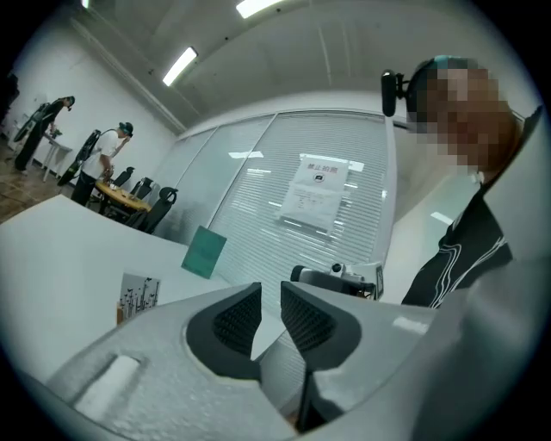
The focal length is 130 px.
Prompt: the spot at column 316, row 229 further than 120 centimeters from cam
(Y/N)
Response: N.

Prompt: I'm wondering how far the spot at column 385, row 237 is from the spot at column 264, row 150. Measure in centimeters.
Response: 113.1 centimeters.

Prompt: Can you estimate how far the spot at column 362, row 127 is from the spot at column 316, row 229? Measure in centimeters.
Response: 96.3 centimeters.

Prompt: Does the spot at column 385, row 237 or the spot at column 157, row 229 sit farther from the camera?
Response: The spot at column 157, row 229.

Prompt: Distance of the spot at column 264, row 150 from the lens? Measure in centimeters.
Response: 111.0 centimeters.

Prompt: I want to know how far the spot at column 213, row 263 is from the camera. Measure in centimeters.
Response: 67.1 centimeters.

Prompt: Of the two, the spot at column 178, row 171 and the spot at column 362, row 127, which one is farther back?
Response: The spot at column 178, row 171.

